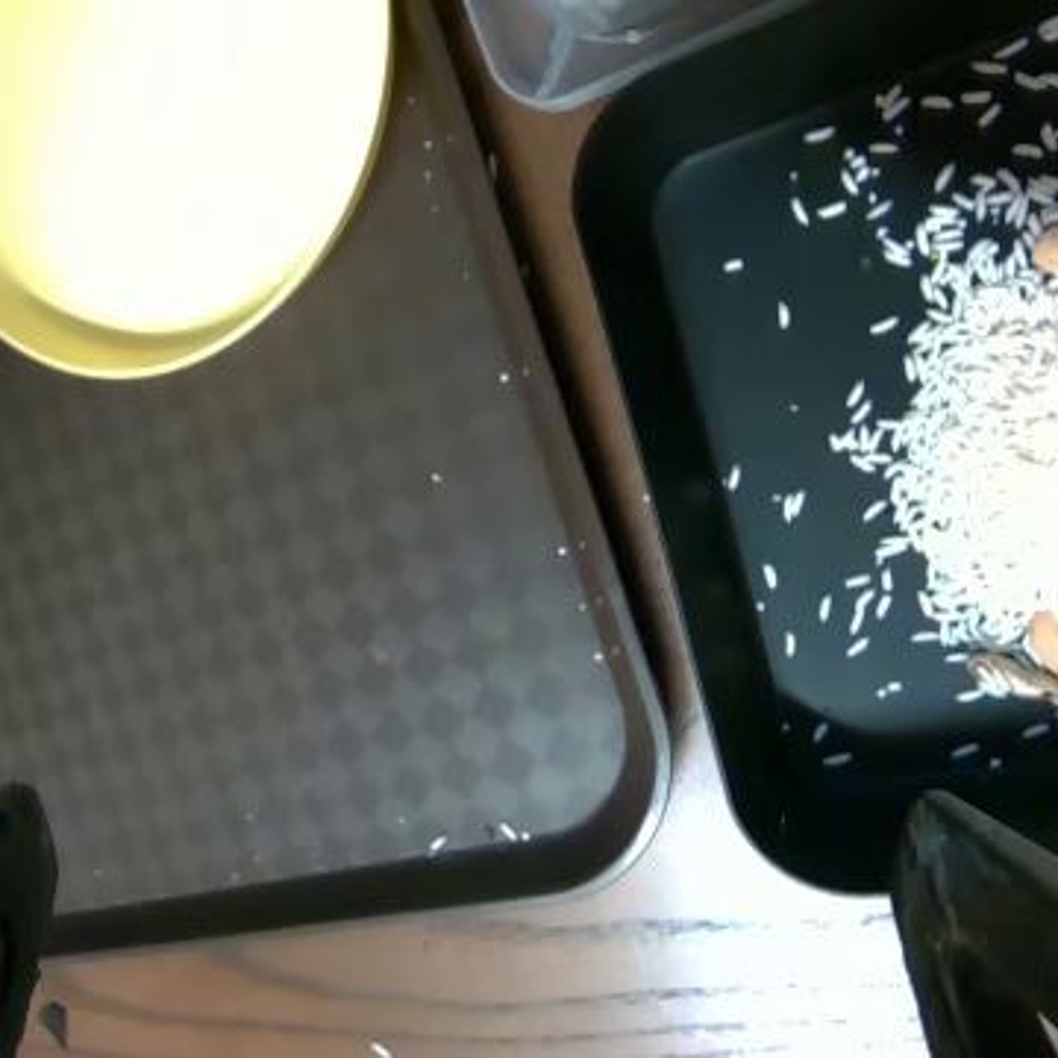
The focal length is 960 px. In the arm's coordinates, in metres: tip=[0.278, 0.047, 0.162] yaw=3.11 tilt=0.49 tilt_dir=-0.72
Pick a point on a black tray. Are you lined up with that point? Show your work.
Black tray: pixel (736, 383)
Going straight down, the gripper lands at: (699, 598)
Offset right in the image: about 0.004 m
Offset up in the image: about 0.052 m
Image right, in the arm's axes = (cos(yaw), sin(yaw)) = (cos(3.11), sin(3.11)) = (-1.000, 0.032)
Image up, in the arm's axes = (-sin(yaw), cos(yaw)) = (-0.032, -1.000)
Move = offset right * image right + offset up * image up = 0.004 * (-1.000, 0.032) + 0.052 * (-0.032, -1.000) = (-0.006, -0.052) m
Target = tip + move = (0.278, 0.047) + (-0.006, -0.052) = (0.272, -0.005) m
Distance to move = sqrt((-0.006)^2 + (-0.052)^2) = 0.052 m
Lined up (within 0.02 m)? 0.052 >= 0.02, so no
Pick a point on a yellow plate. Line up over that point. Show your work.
Yellow plate: pixel (139, 133)
Going straight down, the gripper lands at: (699, 598)
Offset right in the image: about -0.179 m
Offset up in the image: about 0.130 m
Image right, in the arm's axes = (cos(yaw), sin(yaw)) = (cos(3.11), sin(3.11)) = (-1.000, 0.032)
Image up, in the arm's axes = (-sin(yaw), cos(yaw)) = (-0.032, -1.000)
Move = offset right * image right + offset up * image up = -0.179 * (-1.000, 0.032) + 0.130 * (-0.032, -1.000) = (0.175, -0.136) m
Target = tip + move = (0.278, 0.047) + (0.175, -0.136) = (0.453, -0.089) m
Distance to move = sqrt(0.175^2 + (-0.136)^2) = 0.222 m
Lined up to begin with (within 0.02 m)? 0.222 >= 0.02, so no
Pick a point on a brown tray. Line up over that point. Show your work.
Brown tray: pixel (230, 586)
Going straight down, the gripper lands at: (699, 598)
Offset right in the image: about -0.152 m
Offset up in the image: about -0.013 m
Image right, in the arm's axes = (cos(yaw), sin(yaw)) = (cos(3.11), sin(3.11)) = (-1.000, 0.032)
Image up, in the arm's axes = (-sin(yaw), cos(yaw)) = (-0.032, -1.000)
Move = offset right * image right + offset up * image up = -0.152 * (-1.000, 0.032) + (-0.013) * (-0.032, -1.000) = (0.152, 0.008) m
Target = tip + move = (0.278, 0.047) + (0.152, 0.008) = (0.430, 0.055) m
Distance to move = sqrt(0.152^2 + 0.008^2) = 0.152 m
Lined up to begin with (within 0.02 m)? 0.152 >= 0.02, so no
